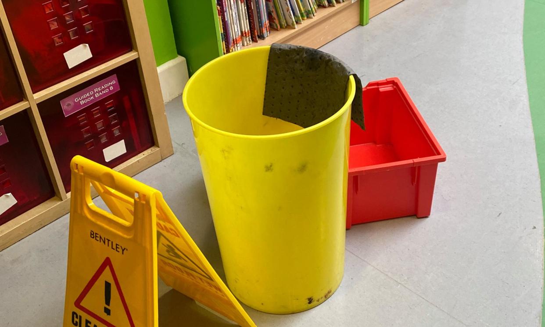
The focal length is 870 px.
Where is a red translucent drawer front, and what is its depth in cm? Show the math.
Location: (99, 121)
Edges: (53, 150), (143, 95)
Size in the image = sqrt((143 - 53)^2 + (150 - 95)^2) = 105 px
Physical size ≈ 26.7 cm
Distance = focal length * physical size / size in the image = 870 * 26.7 / 105 = 221.2 cm
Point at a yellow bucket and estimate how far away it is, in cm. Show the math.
Location: (270, 186)
Edges: (231, 55), (307, 308)
Size in the image = sqrt((307 - 231)^2 + (308 - 55)^2) = 264 px
Physical size ≈ 54.8 cm
Distance = focal length * physical size / size in the image = 870 * 54.8 / 264 = 180.6 cm
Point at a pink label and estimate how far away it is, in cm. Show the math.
Location: (90, 95)
Edges: (62, 109), (117, 81)
Size in the image = sqrt((117 - 62)^2 + (109 - 81)^2) = 62 px
Physical size ≈ 15.3 cm
Distance = focal length * physical size / size in the image = 870 * 15.3 / 62 = 214.7 cm
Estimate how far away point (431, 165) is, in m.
2.03
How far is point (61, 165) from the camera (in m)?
2.19
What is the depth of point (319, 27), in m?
2.84
